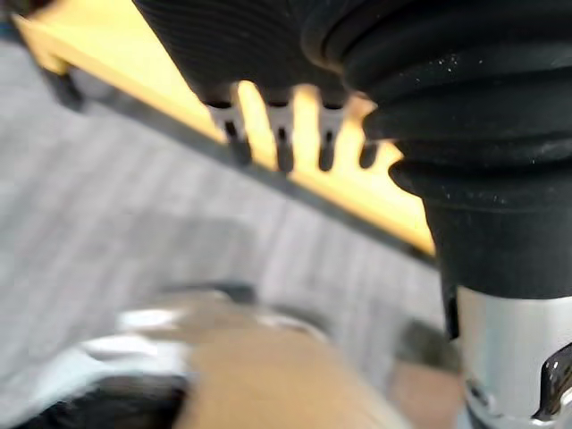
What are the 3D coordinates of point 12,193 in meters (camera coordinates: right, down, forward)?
(-0.462, -0.047, 0.442)

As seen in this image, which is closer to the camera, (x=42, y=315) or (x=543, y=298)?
(x=543, y=298)

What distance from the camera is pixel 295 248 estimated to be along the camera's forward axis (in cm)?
62.5

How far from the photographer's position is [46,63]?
41.8cm

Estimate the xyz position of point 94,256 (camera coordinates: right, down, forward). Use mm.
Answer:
(-341, 58, 464)

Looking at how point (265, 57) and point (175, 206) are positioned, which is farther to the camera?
point (175, 206)

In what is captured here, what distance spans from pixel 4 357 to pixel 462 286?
23.11 inches

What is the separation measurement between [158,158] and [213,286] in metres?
0.282

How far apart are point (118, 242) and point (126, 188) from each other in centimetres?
10.6

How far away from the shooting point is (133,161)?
53.3cm

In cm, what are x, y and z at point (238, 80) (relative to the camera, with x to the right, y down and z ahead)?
(-2.0, -5.2, 10.0)

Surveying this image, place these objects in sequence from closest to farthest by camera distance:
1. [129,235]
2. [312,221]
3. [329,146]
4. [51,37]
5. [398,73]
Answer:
1. [398,73]
2. [329,146]
3. [51,37]
4. [129,235]
5. [312,221]

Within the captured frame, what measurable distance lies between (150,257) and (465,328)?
522 millimetres

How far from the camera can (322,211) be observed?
68.4cm

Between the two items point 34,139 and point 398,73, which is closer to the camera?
point 398,73

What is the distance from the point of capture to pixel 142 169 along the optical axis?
53.4 cm

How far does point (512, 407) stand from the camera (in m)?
0.085

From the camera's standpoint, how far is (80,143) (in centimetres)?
50.5

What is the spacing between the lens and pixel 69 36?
1.239 ft

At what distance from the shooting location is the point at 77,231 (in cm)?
46.3

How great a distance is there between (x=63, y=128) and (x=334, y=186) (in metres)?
0.510

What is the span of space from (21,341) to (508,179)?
1.943 ft

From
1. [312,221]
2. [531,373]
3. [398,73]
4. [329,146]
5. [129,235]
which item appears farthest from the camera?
[312,221]
